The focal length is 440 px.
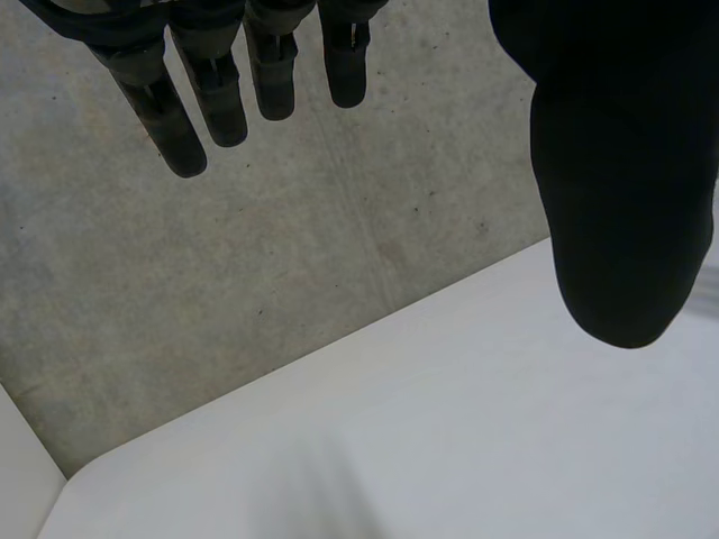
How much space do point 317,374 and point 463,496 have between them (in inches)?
13.30

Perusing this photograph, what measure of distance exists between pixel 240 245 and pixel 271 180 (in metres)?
0.111

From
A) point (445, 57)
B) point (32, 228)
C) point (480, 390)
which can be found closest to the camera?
point (480, 390)

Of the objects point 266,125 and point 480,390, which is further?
point 266,125

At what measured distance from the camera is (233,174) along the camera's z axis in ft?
2.162

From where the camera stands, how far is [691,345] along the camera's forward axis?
419 millimetres

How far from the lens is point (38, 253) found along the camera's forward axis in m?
0.600

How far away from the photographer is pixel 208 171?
0.648 m

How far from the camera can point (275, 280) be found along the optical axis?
706mm

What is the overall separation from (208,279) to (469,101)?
20.66 inches

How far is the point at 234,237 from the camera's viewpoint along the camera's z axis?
67.5 centimetres

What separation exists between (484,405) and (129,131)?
0.580 metres

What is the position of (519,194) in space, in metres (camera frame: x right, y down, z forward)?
(0.296, -0.146, 0.819)

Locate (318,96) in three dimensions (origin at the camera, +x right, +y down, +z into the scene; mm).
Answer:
(-65, -274, 678)

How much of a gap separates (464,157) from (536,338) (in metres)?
0.373

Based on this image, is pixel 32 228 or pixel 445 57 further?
pixel 445 57

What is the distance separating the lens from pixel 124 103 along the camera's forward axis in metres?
0.601

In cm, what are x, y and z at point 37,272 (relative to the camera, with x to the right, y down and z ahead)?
(-44.6, -0.1, 60.3)

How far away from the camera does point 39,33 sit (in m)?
0.560

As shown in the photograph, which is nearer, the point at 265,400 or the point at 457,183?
the point at 265,400

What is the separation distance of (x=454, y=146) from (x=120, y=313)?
1.960 feet

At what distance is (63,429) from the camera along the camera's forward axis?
0.646 metres

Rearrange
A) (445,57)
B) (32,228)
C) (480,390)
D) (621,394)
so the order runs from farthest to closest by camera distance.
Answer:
(445,57)
(32,228)
(480,390)
(621,394)
